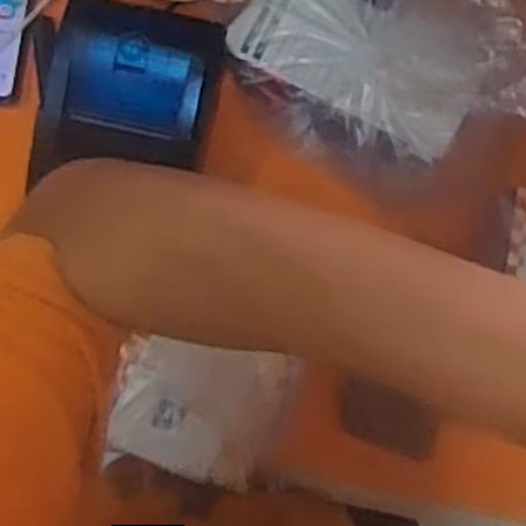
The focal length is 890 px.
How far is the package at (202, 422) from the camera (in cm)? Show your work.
Edges: (118, 387), (279, 421)
Real size: about 11.6 cm
Size in pixels = sqrt((279 - 118)^2 + (421 - 387)^2) = 165 px
Distance = focal length * real size / size in pixels = 890 * 11.6 / 165 = 62.6 cm
